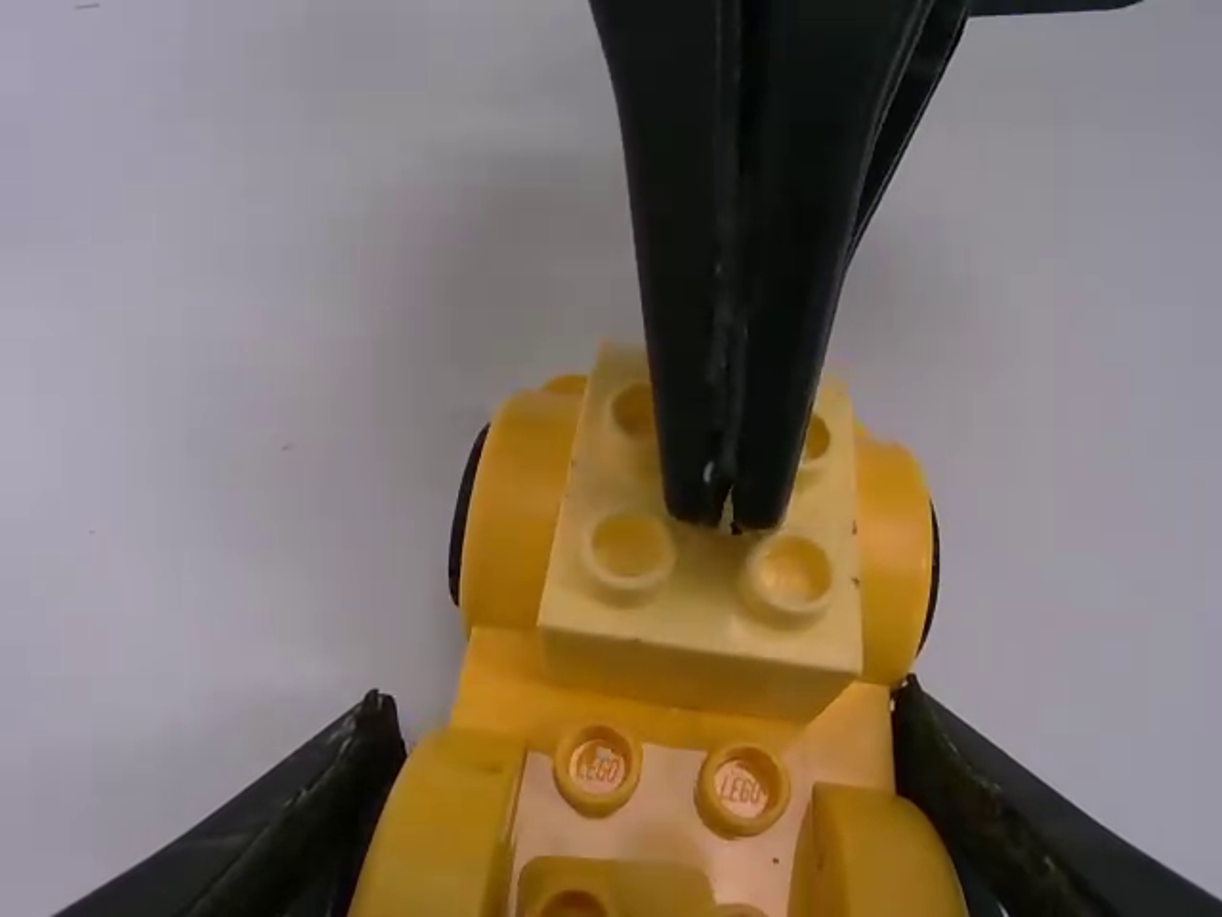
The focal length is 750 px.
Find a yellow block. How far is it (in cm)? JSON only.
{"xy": [669, 612], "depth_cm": 7.5}
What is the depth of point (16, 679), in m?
0.104
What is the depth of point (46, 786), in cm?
9.7
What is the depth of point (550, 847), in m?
0.076
